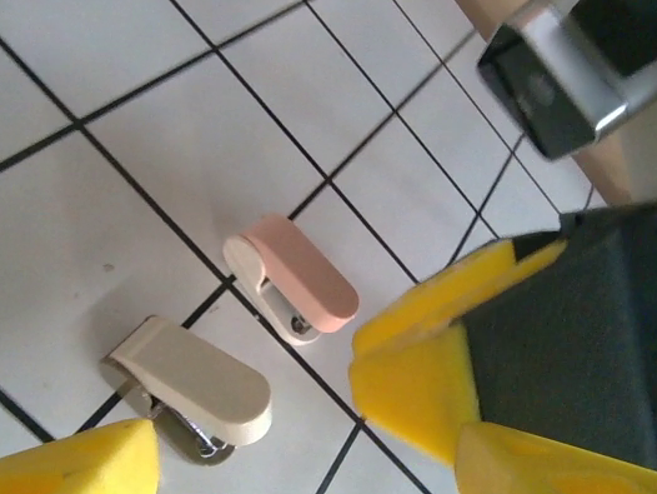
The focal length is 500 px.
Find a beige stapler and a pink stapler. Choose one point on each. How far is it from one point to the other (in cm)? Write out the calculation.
Beige stapler: pixel (209, 400), depth ≈ 17.1 cm
Pink stapler: pixel (292, 284), depth ≈ 22.2 cm
Gap in the image plane ≈ 4.8 cm
Depth gap = 22.2 - 17.1 = 5.1 cm
Distance = √(gap in the image plane² + depth gap²) = √(4.8² + 5.1²) = 7.0 cm
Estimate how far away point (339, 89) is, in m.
0.334
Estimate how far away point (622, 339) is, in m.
0.100
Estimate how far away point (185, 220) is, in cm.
23.9
